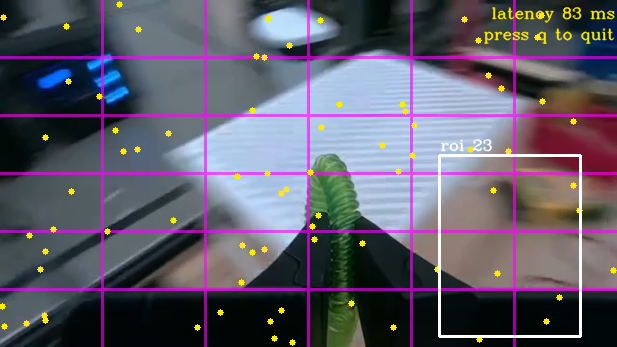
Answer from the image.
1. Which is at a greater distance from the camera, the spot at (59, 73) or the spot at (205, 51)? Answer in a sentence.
The more distant is the spot at (205, 51).
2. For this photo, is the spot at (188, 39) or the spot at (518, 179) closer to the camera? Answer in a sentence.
It looks like the spot at (518, 179) is nearer.
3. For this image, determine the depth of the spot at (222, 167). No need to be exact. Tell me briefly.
Roughly 29 cm from the viewpoint.
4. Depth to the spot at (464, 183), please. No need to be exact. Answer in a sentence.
The spot at (464, 183) sits about 46 cm away.
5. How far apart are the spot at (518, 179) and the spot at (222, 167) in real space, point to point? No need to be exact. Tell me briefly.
Straight line: 39 cm.
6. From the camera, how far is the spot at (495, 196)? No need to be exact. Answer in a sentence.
It's 44 cm away.
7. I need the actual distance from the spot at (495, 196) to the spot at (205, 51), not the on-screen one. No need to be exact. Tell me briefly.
Somewhere around 264 cm.
